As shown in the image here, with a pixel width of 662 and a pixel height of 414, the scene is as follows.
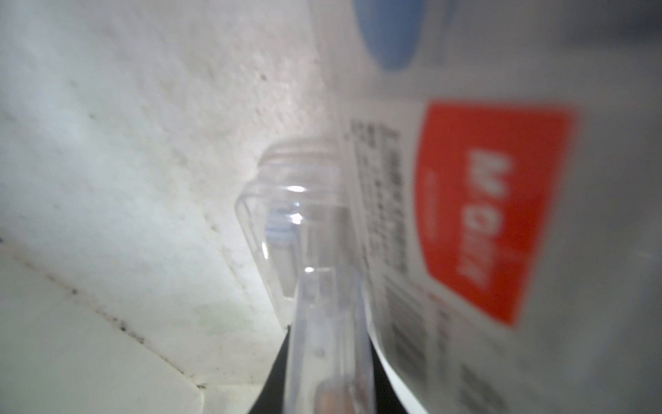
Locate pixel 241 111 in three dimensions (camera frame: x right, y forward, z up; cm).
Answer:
(-2.6, 7.0, 2.6)

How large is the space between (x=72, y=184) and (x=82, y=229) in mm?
24

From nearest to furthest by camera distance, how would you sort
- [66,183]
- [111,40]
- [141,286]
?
[111,40]
[66,183]
[141,286]

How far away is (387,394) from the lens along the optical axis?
60 mm

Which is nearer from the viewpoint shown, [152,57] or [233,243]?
[152,57]

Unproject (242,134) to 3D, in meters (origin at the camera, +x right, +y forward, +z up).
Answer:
(-0.028, 0.075, 0.021)

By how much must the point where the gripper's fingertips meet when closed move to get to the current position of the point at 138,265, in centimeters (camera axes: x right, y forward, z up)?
(-9.4, 1.9, 2.2)

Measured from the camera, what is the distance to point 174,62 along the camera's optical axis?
2.49 inches

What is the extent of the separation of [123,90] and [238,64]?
0.036 meters

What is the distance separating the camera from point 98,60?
0.063m

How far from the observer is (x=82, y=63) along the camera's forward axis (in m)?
0.064

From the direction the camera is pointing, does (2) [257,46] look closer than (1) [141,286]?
Yes

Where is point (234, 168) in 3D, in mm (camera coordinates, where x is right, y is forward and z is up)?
(-33, 82, 12)

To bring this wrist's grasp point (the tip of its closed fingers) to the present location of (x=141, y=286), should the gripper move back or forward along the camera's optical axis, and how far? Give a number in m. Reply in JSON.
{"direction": "forward", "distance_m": 0.030}

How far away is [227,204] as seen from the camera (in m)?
0.091

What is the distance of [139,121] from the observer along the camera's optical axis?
73 mm

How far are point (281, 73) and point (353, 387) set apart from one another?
0.284 feet

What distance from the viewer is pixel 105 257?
0.362 ft

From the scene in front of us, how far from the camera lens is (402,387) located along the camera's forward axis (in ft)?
0.421

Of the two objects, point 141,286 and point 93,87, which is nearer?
point 93,87

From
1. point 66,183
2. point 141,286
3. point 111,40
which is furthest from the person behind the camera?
point 141,286

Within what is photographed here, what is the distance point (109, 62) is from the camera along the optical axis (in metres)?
0.064

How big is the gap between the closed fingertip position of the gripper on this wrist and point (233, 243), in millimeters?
56

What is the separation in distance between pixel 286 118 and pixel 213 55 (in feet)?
0.078

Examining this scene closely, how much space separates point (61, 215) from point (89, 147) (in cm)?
4.0
